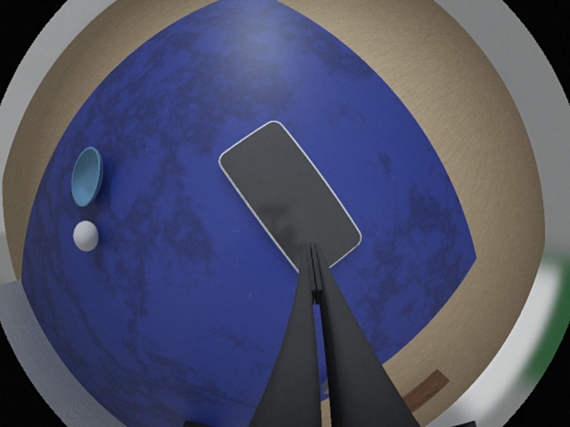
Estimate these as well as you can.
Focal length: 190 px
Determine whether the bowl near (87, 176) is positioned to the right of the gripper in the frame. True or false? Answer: False
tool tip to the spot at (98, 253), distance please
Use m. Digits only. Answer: 0.285
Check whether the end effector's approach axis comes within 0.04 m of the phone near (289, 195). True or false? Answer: True
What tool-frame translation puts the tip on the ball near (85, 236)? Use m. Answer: 0.260 left, then 0.017 down, then 0.015 forward
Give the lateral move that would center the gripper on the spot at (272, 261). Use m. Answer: 0.029 left
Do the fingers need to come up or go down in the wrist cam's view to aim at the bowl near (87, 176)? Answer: up
